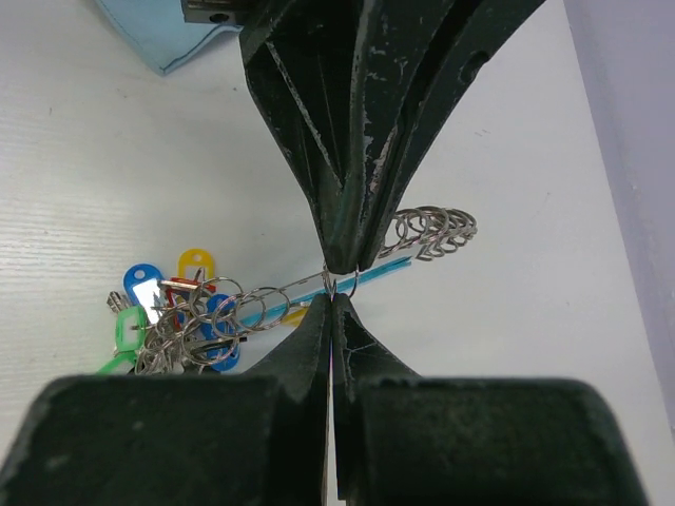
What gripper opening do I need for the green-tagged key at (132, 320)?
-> 0.016 metres.
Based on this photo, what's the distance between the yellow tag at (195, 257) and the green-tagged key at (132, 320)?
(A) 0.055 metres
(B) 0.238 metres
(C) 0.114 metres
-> (A) 0.055 metres
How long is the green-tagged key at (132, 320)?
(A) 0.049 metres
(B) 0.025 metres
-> (B) 0.025 metres
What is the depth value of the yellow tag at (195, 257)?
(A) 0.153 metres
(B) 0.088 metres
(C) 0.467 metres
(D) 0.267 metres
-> (D) 0.267 metres
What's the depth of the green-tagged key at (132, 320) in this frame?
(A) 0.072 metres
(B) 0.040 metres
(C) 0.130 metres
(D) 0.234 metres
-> (D) 0.234 metres
